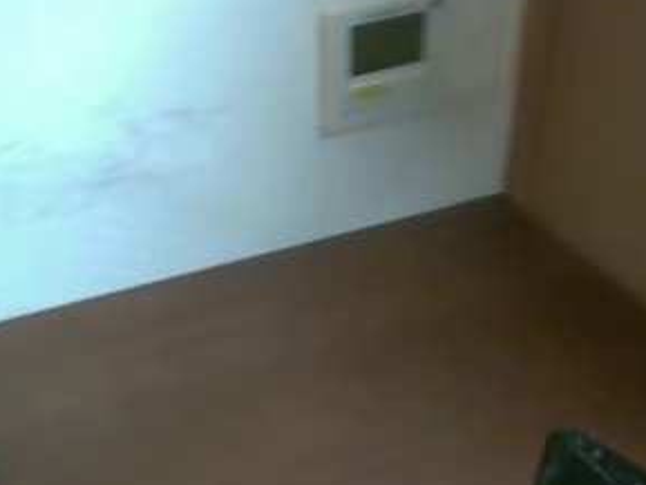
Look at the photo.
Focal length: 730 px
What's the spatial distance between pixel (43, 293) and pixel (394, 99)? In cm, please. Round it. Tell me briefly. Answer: Just about 41 centimetres.
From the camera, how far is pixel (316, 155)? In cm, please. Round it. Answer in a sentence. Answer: The camera is 77 centimetres from pixel (316, 155).
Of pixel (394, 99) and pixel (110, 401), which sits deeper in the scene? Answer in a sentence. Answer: That would be pixel (394, 99).
